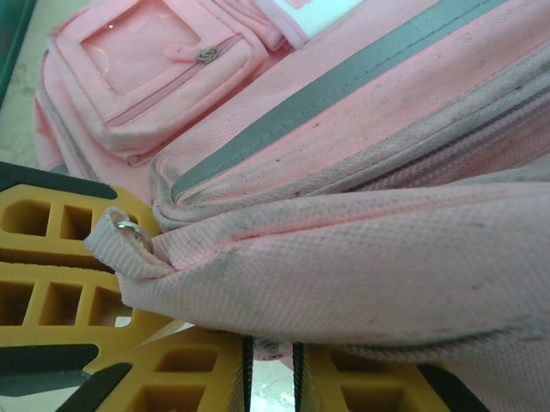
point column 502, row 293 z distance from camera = 0.054 m
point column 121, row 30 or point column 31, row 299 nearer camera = point column 31, row 299
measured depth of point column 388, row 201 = 0.060 m
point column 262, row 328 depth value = 0.064 m
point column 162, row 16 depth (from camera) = 0.247 m
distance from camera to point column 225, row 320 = 0.066 m
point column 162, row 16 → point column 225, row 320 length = 0.252 m
